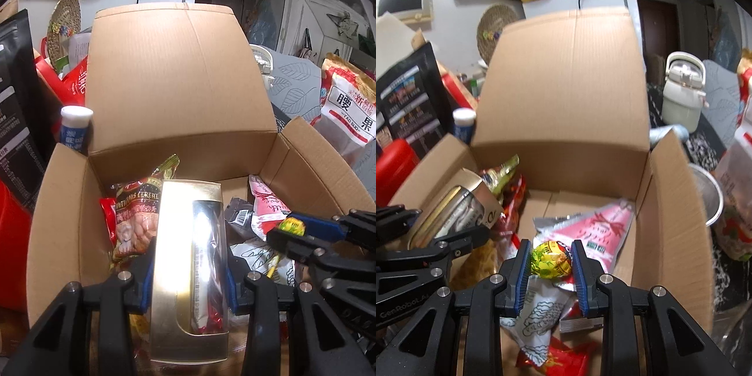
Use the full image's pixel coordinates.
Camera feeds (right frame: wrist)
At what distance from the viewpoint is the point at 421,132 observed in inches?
8.11

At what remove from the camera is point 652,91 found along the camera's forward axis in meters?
0.543

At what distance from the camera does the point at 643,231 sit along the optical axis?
0.164 metres

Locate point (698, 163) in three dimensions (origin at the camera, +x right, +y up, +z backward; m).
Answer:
(0.262, 0.050, -0.270)

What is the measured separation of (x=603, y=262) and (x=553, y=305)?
52 mm

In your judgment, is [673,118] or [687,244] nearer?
[687,244]

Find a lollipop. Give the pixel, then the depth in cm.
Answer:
[552,259], 10.0 cm

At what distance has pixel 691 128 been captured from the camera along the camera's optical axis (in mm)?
315

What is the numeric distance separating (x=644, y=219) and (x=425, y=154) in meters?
0.328

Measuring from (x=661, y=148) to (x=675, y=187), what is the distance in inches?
2.04

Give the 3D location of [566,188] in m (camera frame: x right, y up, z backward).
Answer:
(0.003, -0.001, -0.242)

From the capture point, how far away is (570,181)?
230 mm

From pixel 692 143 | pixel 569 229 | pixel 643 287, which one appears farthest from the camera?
pixel 692 143

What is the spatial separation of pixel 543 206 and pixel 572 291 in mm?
133

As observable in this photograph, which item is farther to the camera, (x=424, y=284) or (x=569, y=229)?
(x=569, y=229)

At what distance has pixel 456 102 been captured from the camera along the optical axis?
209 mm

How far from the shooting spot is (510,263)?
0.091 m

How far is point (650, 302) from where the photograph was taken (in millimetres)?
61
